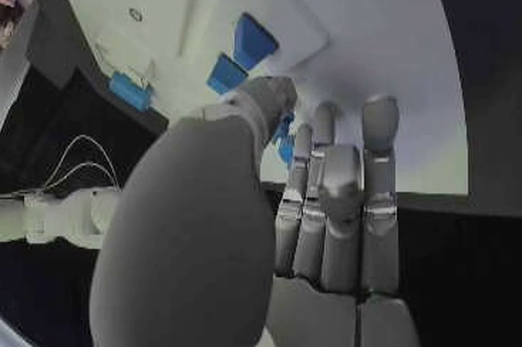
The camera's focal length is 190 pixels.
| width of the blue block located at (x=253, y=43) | 20 mm |
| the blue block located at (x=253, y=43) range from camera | 88 mm |
